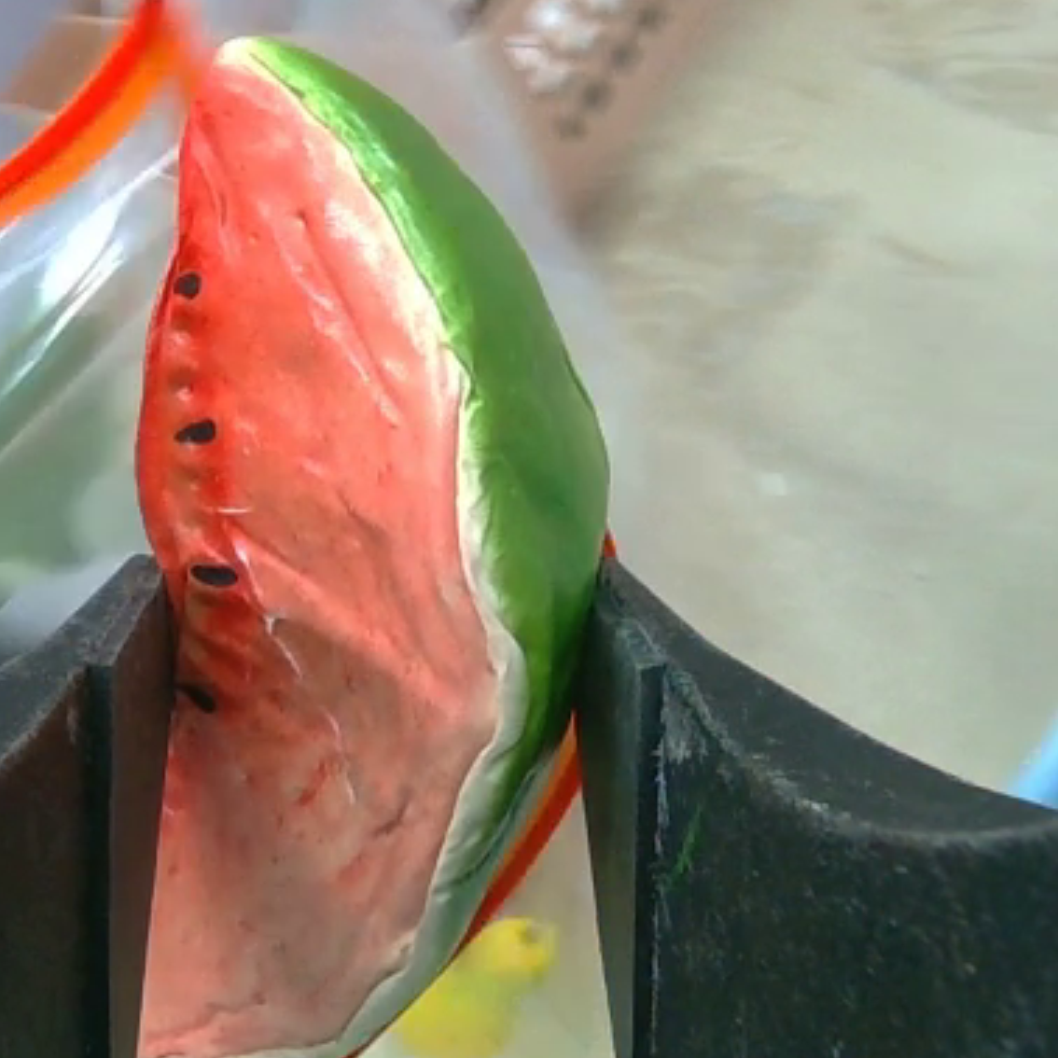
What's the biggest dimension of the watermelon slice at x=373, y=449 in millimeters? Format: JSON

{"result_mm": 107}

Grasp planning: width of the watermelon slice at x=373, y=449 in millimeters? Format: JSON

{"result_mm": 51}

Along the viewing direction, how far away is the watermelon slice at x=373, y=449 in millimeters? Format: JSON

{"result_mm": 114}

